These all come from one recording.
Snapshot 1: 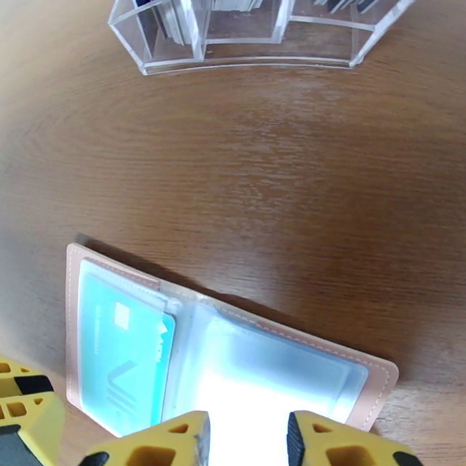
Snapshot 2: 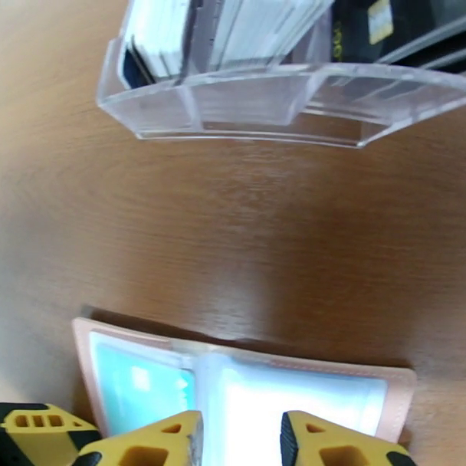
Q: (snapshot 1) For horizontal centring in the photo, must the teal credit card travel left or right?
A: right
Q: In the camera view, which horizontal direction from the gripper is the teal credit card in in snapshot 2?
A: left
